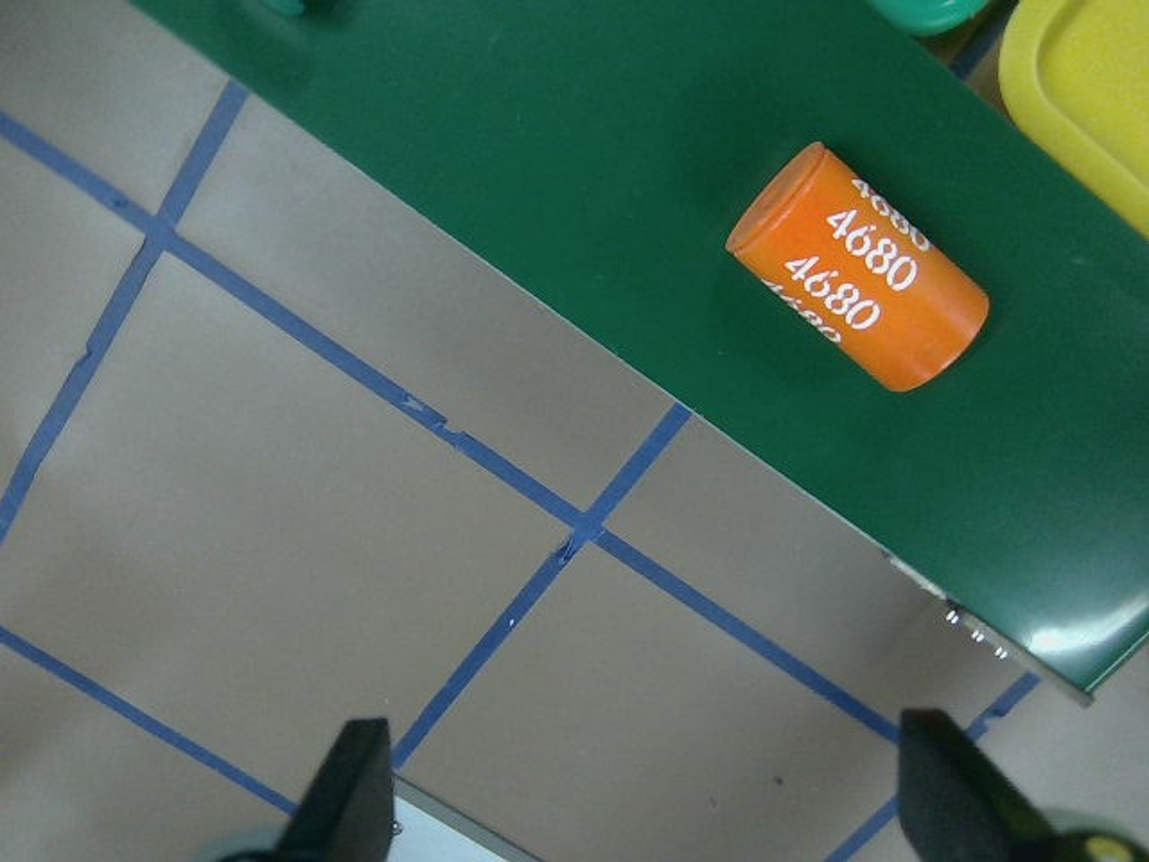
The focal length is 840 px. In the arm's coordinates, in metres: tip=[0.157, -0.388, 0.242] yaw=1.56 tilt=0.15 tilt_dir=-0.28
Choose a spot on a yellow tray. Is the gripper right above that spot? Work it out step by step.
Yellow tray: at (1074, 54)
Where the gripper would land: (623, 419)
Gap right in the picture ≈ 0.188 m
Gap up in the picture ≈ 0.156 m
Picture right, in the arm's axes = (cos(yaw), sin(yaw)) = (cos(1.56), sin(1.56)) = (0.011, 1.000)
Picture up, in the arm's axes = (-sin(yaw), cos(yaw)) = (-1.000, 0.011)
Move = gap right · picture right + gap up · picture up = 0.188 · (0.011, 1.000) + 0.156 · (-1.000, 0.011) = (-0.154, 0.190) m
Goal = tip + move = (0.157, -0.388) + (-0.154, 0.190) = (0.003, -0.198) m
Distance to move = √((-0.154)² + 0.190²) = 0.245 m
Lined up (within 0.02 m)? 0.245 ≥ 0.02, so no
